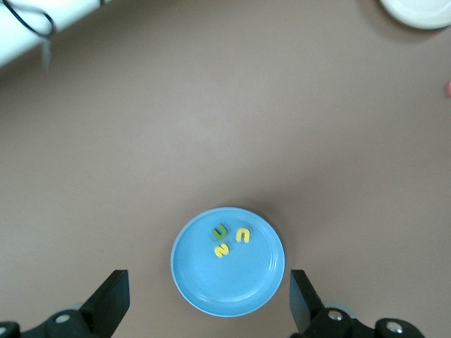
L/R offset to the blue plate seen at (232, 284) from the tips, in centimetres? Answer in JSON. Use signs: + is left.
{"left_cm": -2}

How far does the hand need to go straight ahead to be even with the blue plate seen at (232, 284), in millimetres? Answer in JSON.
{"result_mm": 318}

